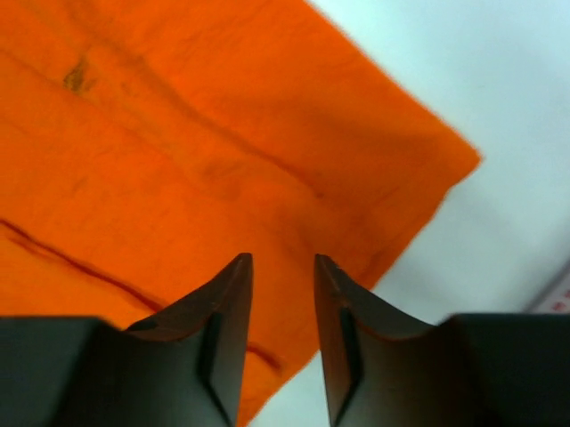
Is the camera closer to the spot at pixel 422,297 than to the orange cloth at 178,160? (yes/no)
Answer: no
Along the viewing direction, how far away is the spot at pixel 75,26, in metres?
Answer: 0.152
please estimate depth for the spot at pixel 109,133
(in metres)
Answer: 0.175
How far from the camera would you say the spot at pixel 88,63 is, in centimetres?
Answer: 15.9
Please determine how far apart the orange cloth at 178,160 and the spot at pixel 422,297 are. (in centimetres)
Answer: 17.3
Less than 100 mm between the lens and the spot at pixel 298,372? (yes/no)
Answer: no
